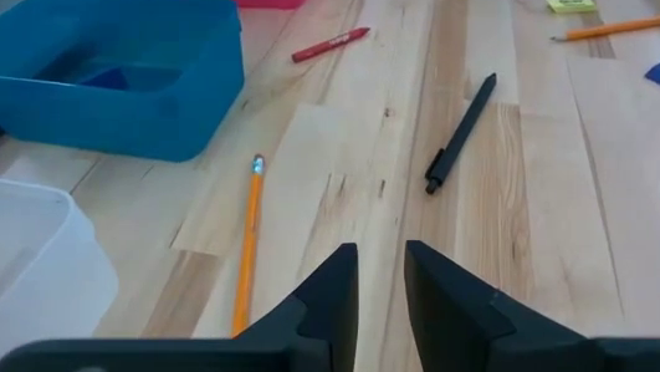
<question>What's the z-distance of the blue bin located at x=108, y=74 from the camera?</question>
<answer>Approx. 13.5 inches</answer>
<question>Quick sanity check: the black pen located at x=460, y=134 more than 20 inches out from the camera?</question>
<answer>Nope</answer>
<question>How do point x=141, y=200 and point x=515, y=305 compare, which is closer to the camera?</question>
<answer>Point x=515, y=305</answer>
<question>Depth of the orange pencil located at x=249, y=241 from the viewer?</question>
<answer>Approx. 9.6 inches</answer>
<question>Range to point x=119, y=120?</question>
<answer>Approx. 10.5 inches</answer>
<question>Where along the depth axis is point x=209, y=3, counting from the camera?</question>
<answer>Approx. 12.5 inches</answer>
<question>Is point x=440, y=66 less than 7 inches from the camera?</question>
<answer>Nope</answer>
